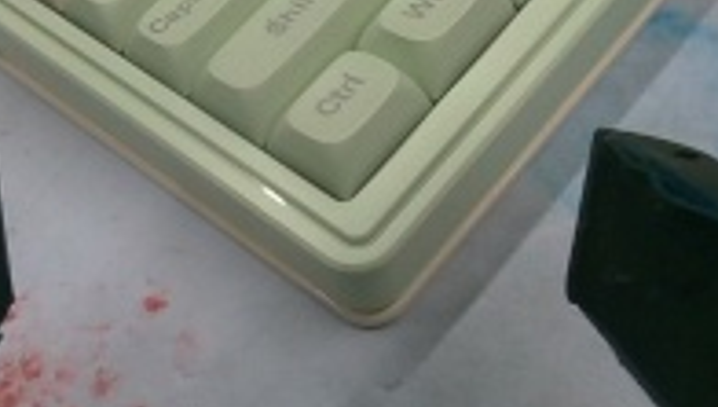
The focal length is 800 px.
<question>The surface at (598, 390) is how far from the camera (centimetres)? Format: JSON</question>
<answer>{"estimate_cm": 12.9}</answer>
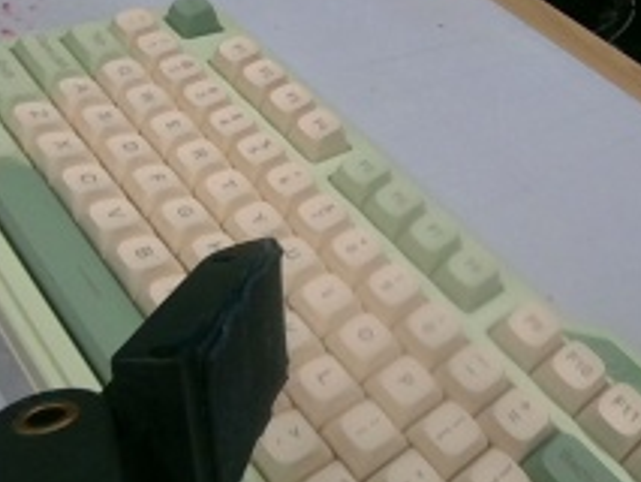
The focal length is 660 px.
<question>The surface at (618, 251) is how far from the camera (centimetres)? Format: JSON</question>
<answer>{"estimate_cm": 29.3}</answer>
